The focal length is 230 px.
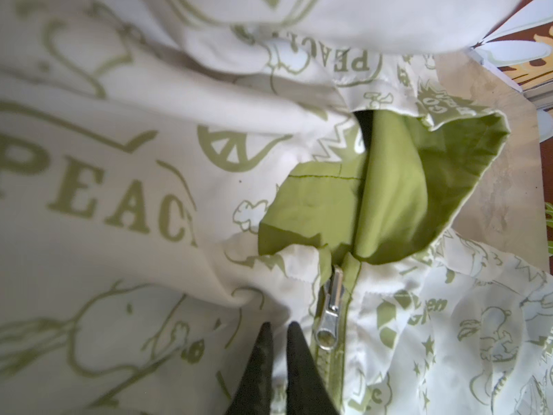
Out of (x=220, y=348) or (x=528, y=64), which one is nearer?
(x=220, y=348)

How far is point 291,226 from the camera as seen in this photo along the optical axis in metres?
0.104

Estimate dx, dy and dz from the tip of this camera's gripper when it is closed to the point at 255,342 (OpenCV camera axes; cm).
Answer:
(-0.9, -0.4, -1.2)

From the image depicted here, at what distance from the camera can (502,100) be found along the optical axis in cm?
27.9

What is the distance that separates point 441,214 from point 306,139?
0.314 feet

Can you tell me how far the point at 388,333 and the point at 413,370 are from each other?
0.051 metres

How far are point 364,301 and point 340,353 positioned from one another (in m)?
0.025

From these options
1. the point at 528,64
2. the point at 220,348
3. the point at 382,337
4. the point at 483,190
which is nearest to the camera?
the point at 220,348

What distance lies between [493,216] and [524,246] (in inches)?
4.22

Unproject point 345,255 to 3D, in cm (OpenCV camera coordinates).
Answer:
(3.5, 2.3, 11.9)

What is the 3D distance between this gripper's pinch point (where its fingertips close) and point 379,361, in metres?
0.051

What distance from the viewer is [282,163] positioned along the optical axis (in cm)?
9.2

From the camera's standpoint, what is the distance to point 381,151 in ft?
0.380

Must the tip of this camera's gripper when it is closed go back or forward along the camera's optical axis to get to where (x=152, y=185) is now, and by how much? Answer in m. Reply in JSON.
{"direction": "back", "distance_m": 0.031}

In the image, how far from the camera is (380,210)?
118 mm

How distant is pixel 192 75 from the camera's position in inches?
2.41

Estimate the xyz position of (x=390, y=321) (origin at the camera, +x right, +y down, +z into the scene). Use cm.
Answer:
(5.5, 5.1, 11.2)

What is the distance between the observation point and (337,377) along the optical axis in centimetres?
10.1

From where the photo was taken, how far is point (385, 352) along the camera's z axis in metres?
0.109

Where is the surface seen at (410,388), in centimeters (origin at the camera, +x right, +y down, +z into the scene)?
(7.7, 9.7, 13.4)

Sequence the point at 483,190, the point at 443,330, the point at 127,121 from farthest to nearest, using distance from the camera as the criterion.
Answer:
1. the point at 483,190
2. the point at 443,330
3. the point at 127,121

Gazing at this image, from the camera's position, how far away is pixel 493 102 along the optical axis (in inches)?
10.33

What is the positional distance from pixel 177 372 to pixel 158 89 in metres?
0.080

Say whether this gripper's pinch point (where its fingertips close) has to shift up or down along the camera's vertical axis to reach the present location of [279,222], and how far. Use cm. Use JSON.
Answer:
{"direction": "up", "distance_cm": 4.3}

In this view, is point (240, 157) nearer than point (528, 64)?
Yes

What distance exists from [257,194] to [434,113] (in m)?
0.116

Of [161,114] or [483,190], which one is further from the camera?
[483,190]
